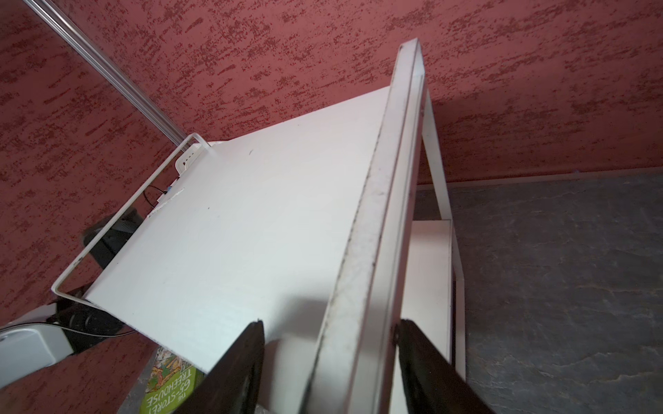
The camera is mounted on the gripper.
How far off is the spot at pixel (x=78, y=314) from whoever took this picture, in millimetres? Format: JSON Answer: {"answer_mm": 292}
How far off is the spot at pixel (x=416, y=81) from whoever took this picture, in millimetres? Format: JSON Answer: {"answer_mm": 133}
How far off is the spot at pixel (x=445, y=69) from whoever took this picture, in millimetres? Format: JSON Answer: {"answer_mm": 375}
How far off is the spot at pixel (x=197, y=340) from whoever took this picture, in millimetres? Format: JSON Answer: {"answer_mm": 114}
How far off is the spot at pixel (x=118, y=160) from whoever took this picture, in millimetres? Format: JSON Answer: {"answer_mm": 644}
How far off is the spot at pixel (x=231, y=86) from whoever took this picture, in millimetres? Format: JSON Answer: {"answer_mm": 546}
